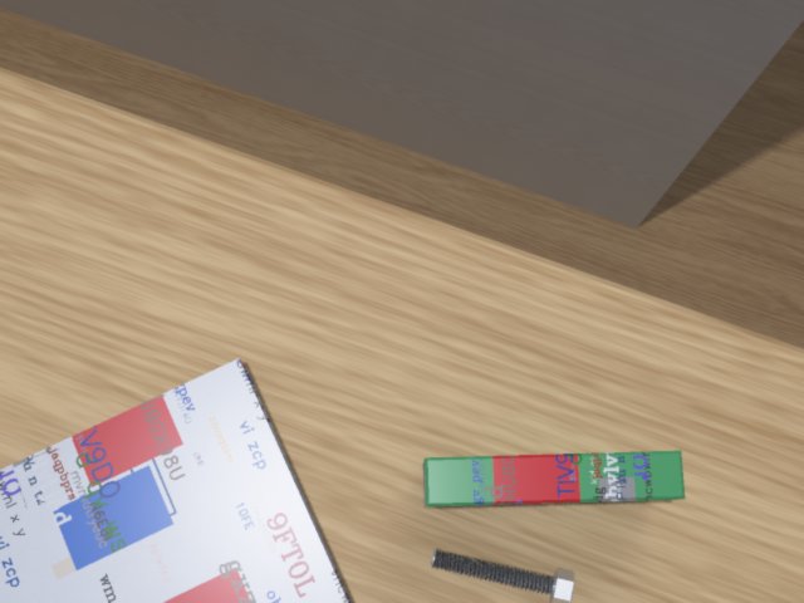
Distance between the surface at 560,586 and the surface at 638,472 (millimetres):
48 mm
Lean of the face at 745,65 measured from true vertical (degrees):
0 degrees
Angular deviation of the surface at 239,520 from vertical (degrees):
90 degrees
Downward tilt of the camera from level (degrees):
78 degrees
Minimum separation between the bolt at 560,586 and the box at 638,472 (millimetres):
12 mm
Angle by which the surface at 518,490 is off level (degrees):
0 degrees
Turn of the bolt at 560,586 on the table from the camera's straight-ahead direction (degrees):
75 degrees
